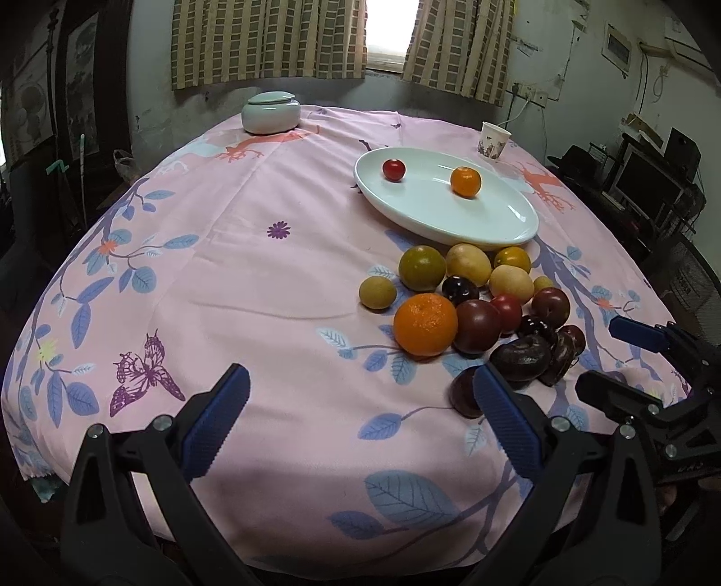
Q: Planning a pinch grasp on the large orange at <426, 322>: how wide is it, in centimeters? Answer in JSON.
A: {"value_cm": 4.4}
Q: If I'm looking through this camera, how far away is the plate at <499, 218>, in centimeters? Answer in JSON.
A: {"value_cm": 34.1}
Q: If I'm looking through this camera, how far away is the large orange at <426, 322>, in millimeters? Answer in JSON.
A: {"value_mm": 175}
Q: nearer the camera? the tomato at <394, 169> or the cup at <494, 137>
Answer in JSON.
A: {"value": "tomato"}
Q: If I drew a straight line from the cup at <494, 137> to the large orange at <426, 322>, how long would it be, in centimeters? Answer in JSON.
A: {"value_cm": 54.1}
